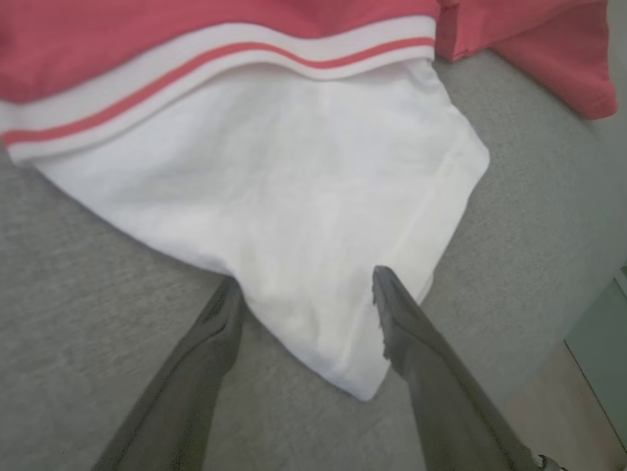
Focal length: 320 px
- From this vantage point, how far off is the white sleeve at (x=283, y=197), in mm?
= 113
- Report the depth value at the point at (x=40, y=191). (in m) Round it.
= 0.08
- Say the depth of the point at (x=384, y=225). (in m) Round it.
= 0.12
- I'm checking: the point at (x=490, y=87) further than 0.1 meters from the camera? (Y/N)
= Y
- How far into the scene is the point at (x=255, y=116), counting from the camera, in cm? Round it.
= 11
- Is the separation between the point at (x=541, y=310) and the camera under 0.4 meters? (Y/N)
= Y
